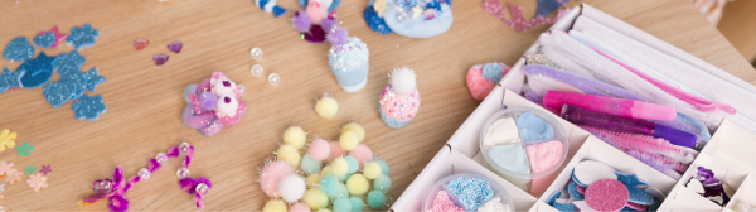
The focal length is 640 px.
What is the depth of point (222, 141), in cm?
52.6
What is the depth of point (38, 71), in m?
0.560
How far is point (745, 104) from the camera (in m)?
0.472
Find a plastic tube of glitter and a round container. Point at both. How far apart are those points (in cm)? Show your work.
Plastic tube of glitter: pixel (626, 125), depth ≈ 47.2 cm
Round container: pixel (524, 144), depth ≈ 47.5 cm
Offset across the image ≈ 7.6 cm
Depth offset = 47.5 − 47.2 = 0.3 cm
Distance = √(offset across the image² + depth offset²) = √(7.6² + 0.3²) = 7.6 cm
